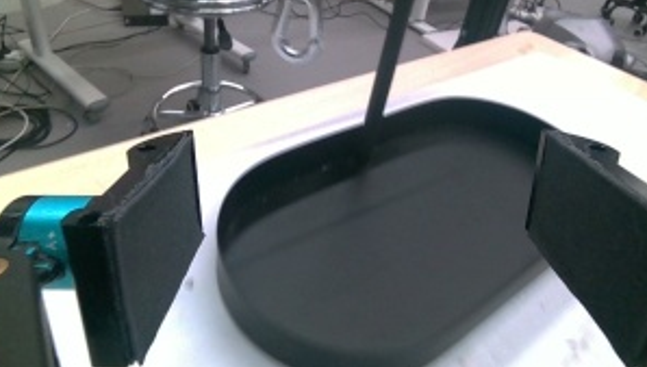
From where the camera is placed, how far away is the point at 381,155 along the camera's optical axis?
14.69 inches

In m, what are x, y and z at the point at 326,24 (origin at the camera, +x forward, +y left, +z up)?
(2.217, -0.016, 0.759)

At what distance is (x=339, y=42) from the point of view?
6.861 feet

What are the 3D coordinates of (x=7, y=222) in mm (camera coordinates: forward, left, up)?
(80, 53, -7)

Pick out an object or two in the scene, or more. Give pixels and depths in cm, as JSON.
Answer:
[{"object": "black oval tray", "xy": [374, 266], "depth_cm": 29.1}]

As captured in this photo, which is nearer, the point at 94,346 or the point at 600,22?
the point at 94,346

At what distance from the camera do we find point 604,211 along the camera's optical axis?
0.08 meters

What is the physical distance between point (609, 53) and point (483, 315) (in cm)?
187.5

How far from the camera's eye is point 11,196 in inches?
11.96

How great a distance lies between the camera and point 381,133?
1.224 ft

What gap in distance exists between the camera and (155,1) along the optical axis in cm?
94.1

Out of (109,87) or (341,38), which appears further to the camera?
(341,38)

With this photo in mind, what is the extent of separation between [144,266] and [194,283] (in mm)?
197

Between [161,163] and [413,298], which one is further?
[413,298]

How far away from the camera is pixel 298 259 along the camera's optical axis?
0.29 meters

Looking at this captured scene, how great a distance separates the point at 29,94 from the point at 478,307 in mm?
1592

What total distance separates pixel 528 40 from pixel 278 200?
1.683ft

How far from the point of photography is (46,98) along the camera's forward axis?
144.8 cm
